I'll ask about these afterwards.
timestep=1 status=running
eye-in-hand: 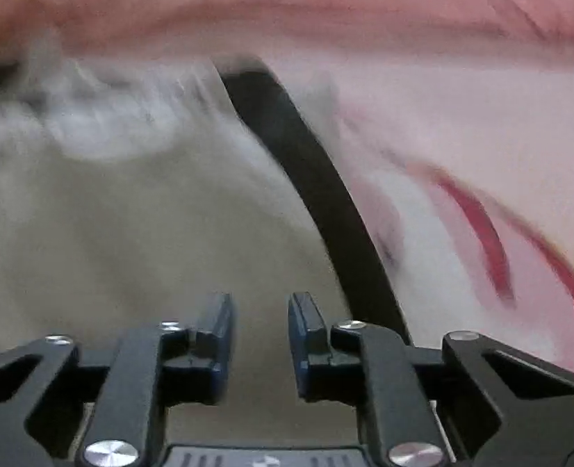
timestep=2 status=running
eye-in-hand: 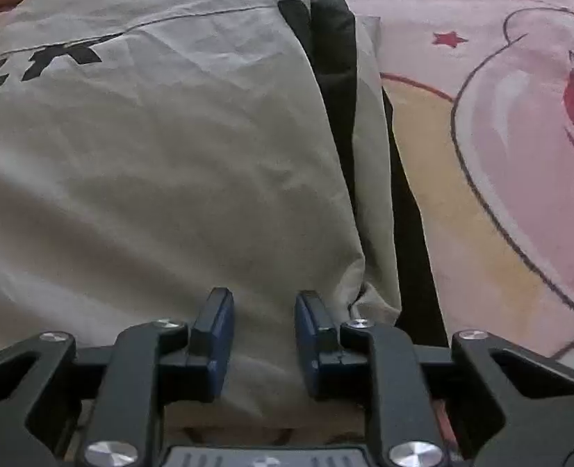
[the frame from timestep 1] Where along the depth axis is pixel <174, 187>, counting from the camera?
about 9.5in

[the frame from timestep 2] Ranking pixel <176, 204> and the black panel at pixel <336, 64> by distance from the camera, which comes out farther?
the black panel at pixel <336, 64>

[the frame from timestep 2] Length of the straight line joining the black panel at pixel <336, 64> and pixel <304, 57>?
about 0.6in

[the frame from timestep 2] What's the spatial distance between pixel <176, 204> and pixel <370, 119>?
about 3.4in

